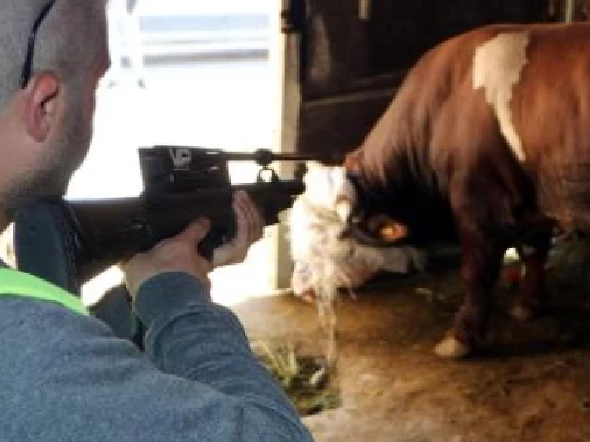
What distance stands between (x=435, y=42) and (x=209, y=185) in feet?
13.5

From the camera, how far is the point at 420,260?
16.7ft

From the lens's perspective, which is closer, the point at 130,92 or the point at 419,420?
the point at 419,420

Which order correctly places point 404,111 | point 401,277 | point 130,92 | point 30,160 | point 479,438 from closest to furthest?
point 30,160 → point 479,438 → point 404,111 → point 401,277 → point 130,92

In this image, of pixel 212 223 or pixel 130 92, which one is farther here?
pixel 130 92

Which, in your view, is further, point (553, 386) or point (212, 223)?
point (553, 386)

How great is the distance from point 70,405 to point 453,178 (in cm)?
380

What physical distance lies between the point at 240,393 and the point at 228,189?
0.65 m

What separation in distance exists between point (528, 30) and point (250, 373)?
3.62 meters

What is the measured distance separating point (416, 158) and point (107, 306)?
10.8 feet

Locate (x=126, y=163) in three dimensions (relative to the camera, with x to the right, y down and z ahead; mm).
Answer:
(-1490, -510, 7487)

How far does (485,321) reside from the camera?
459 centimetres

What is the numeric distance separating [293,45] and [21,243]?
3.89 metres

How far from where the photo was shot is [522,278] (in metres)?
5.07

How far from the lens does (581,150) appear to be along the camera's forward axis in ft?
12.7

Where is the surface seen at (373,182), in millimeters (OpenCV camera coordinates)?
(448, -220, 4844)

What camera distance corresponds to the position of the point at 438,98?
4.58 meters

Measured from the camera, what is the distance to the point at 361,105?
5419 mm

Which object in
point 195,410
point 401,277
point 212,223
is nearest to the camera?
point 195,410

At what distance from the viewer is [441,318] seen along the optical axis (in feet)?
16.7

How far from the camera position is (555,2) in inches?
220

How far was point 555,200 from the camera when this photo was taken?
13.6 ft

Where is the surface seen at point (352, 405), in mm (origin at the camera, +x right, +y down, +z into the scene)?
(279, 893, 4093)
